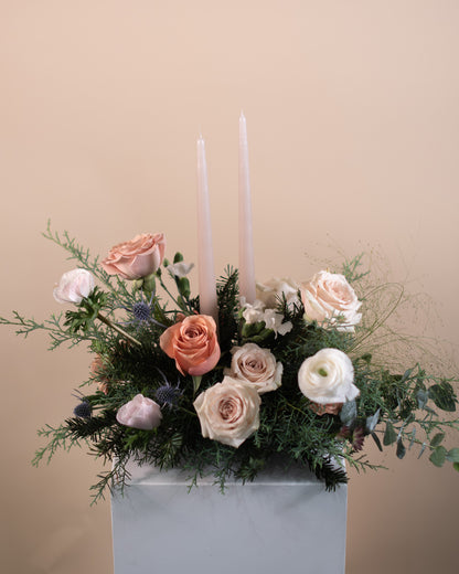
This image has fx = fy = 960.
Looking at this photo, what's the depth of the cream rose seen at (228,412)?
1.118 m

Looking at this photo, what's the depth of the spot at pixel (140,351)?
1.222 m

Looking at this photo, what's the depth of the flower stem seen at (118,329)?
1.276 m

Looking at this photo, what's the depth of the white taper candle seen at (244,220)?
1.189 m

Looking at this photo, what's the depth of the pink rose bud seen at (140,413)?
1.123 m

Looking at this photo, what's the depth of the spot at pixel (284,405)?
1.155 m

